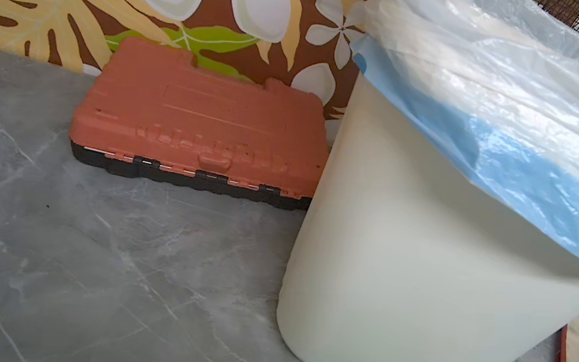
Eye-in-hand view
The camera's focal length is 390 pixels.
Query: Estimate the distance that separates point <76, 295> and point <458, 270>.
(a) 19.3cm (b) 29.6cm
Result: b
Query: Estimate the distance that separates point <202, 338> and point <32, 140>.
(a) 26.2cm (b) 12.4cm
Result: a
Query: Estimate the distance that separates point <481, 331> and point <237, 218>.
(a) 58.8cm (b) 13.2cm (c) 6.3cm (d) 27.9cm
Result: d
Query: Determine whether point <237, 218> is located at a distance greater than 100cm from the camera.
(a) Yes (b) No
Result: b
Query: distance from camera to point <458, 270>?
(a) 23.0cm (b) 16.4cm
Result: a
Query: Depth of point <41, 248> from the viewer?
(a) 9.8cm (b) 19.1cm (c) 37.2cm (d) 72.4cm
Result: c
